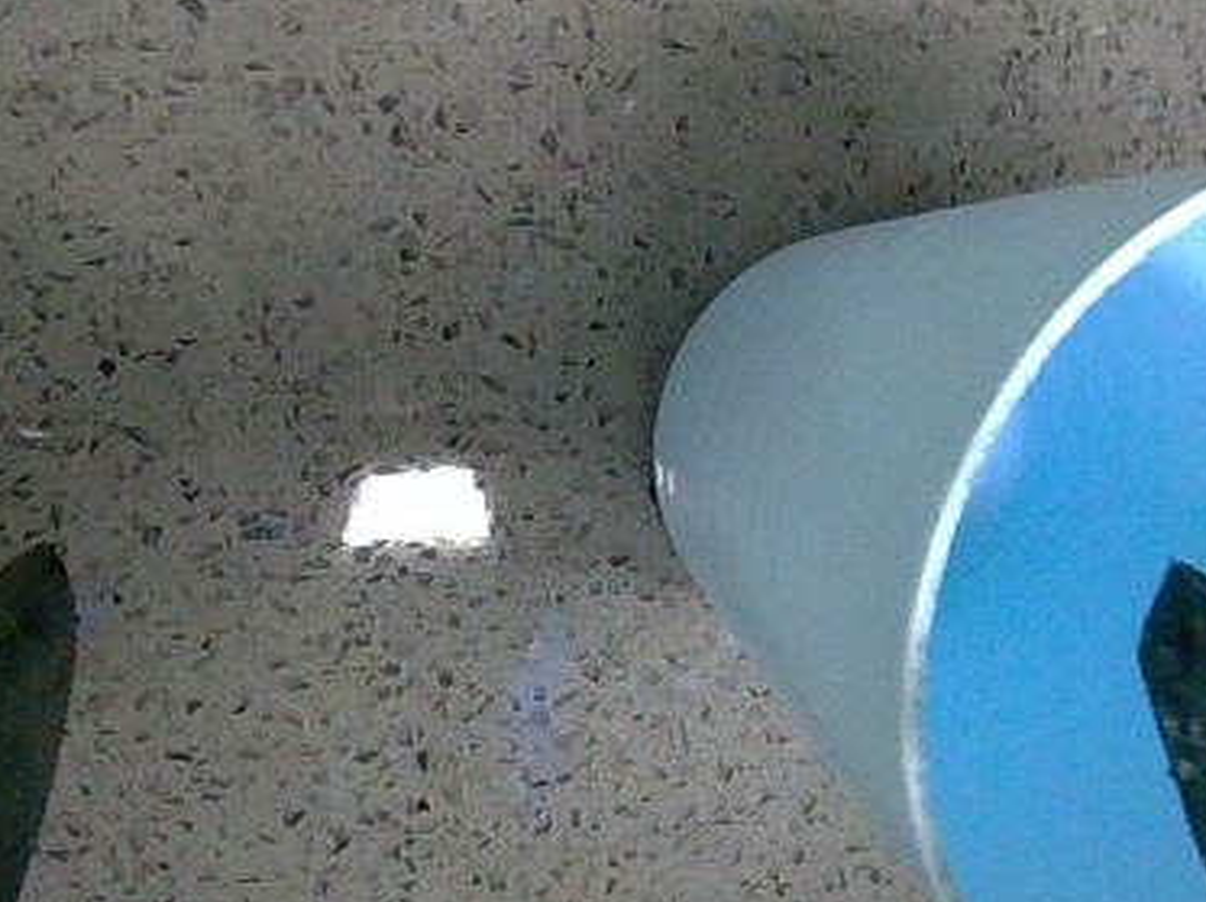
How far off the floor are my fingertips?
The tool tip's height over the floor is 68 mm.
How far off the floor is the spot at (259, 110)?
The spot at (259, 110) is 0 mm above the floor.
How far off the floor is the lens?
The lens's height over the floor is 161 mm.
